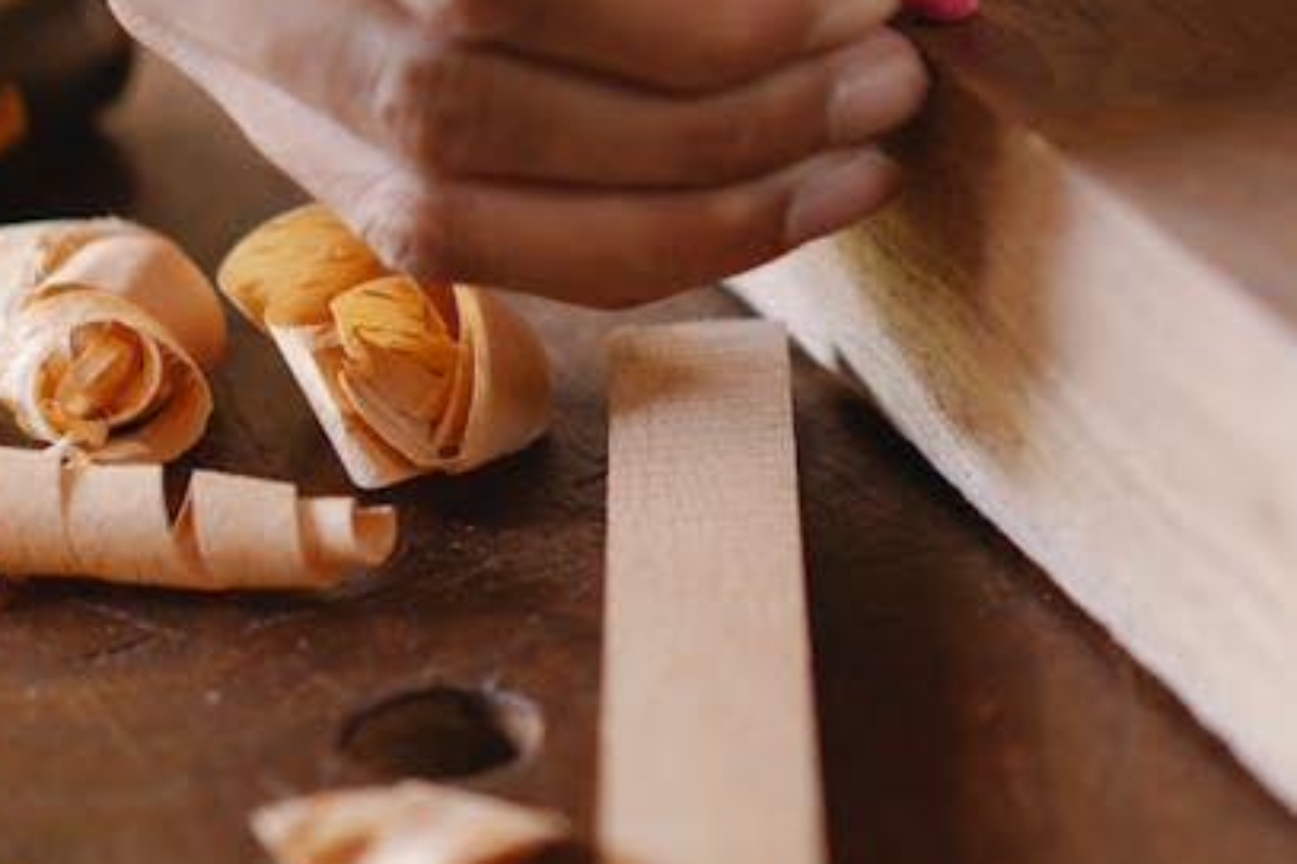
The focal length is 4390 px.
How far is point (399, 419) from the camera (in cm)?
62.9
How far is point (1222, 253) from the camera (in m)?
0.567
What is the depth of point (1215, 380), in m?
0.566
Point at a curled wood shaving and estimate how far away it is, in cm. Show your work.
Location: (390, 352)
Endpoints: (234, 250), (527, 444)
Size in pixels = sqrt((527 - 234)**2 + (444 - 250)**2) = 351 px
Real size ~ 5.1 cm
Depth = focal length * real size / size in pixels = 4390 * 5.1 / 351 = 63.8 cm
